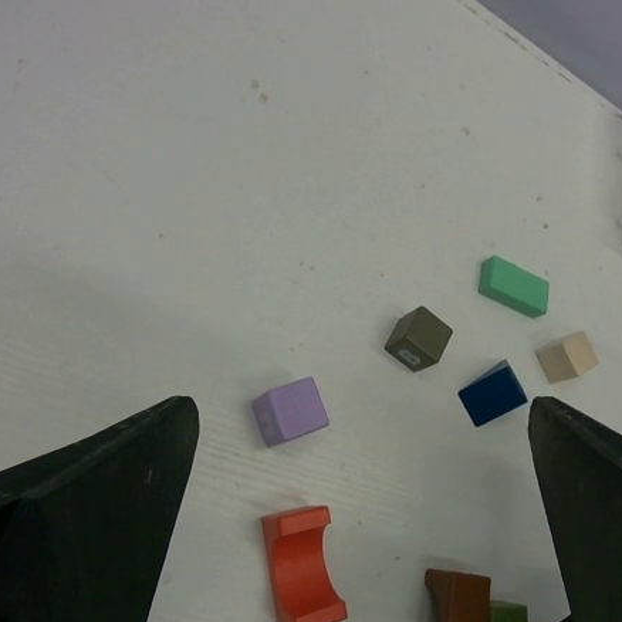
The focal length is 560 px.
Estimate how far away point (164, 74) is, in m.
0.351
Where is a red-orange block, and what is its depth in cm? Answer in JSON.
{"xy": [308, 604], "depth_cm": 28.8}
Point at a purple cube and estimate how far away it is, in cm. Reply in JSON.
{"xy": [288, 411], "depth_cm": 30.1}
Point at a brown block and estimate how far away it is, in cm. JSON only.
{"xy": [570, 355], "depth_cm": 42.1}
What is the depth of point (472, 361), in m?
0.411
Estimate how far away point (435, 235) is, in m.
0.426
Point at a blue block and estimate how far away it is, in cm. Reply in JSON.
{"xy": [497, 394], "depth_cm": 39.1}
